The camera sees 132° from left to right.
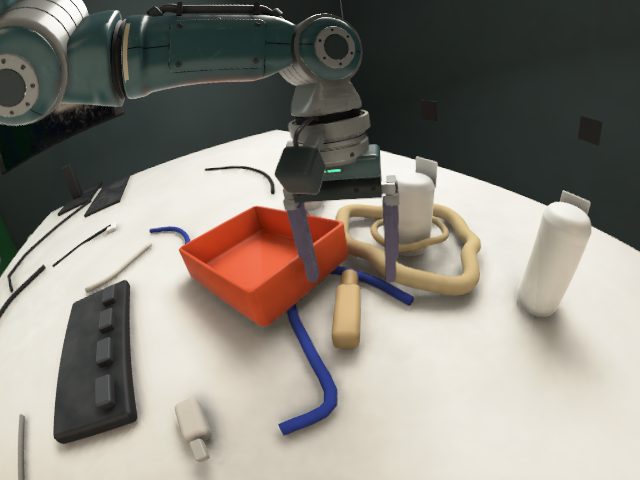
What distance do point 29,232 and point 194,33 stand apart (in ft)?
9.73

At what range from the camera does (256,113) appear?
2.42m

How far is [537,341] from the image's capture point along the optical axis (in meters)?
0.26

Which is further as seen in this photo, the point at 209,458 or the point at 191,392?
the point at 191,392

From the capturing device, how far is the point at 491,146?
1778 millimetres

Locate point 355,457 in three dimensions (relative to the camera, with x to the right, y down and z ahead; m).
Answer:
(0.032, 0.195, 0.196)

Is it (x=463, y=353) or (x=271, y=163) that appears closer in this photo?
(x=463, y=353)

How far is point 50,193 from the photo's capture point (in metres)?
1.60

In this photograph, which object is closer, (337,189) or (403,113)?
(337,189)

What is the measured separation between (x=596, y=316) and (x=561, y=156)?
1.74 meters

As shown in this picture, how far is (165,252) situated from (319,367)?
1.448 feet

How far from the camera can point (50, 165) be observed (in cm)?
152.2

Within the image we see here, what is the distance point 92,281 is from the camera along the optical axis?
472mm

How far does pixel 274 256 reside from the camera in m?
0.46

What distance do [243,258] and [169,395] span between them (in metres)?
0.26

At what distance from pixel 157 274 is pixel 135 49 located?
45.1 centimetres

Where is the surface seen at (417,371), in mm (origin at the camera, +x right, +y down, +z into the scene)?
(105, 142, 265)

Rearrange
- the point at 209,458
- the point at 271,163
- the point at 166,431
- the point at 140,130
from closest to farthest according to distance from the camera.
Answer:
the point at 209,458 → the point at 166,431 → the point at 271,163 → the point at 140,130

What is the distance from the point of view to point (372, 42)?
228.5cm

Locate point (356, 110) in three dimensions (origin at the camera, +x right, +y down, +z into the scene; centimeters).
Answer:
(2.9, -10.4, 20.6)

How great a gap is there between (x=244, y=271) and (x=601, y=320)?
565mm

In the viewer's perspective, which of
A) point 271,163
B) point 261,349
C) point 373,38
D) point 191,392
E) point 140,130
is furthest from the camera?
point 373,38

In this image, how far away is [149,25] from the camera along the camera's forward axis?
114 millimetres
